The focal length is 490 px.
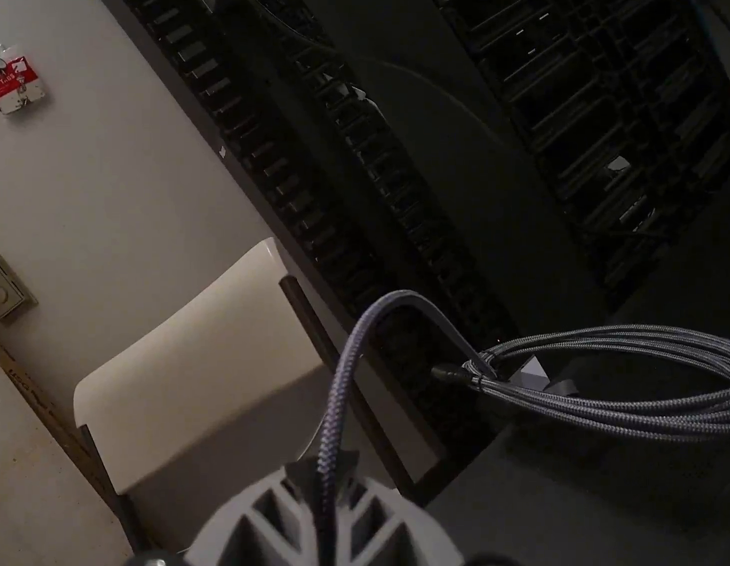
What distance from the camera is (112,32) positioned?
0.992m

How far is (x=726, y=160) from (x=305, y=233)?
2.414 ft

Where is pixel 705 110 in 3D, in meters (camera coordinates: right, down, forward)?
(0.344, -0.178, 0.475)

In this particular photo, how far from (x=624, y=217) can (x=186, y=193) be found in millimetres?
880

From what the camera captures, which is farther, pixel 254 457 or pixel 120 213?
pixel 254 457

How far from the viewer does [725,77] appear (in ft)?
1.597

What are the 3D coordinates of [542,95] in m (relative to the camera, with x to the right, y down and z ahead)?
(0.142, -0.150, 0.397)

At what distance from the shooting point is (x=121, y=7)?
0.911 metres

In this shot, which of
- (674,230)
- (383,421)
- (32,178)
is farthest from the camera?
(383,421)

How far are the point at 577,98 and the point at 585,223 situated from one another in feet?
0.341

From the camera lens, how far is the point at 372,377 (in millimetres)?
1160

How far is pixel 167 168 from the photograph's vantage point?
40.57 inches

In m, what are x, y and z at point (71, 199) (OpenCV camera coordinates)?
(-0.605, -0.184, 0.953)

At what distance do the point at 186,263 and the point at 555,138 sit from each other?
839 mm

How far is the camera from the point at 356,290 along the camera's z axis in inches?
42.15

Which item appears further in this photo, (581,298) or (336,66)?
(336,66)

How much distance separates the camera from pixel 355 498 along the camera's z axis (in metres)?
0.098

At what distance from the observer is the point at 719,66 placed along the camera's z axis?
485 mm

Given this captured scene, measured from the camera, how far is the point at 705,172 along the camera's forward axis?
47.0cm

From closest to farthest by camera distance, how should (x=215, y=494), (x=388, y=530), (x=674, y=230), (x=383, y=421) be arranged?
(x=388, y=530) < (x=674, y=230) < (x=215, y=494) < (x=383, y=421)

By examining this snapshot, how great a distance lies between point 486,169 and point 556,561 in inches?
11.84

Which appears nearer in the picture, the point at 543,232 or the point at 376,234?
the point at 543,232

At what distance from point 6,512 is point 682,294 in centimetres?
103.7
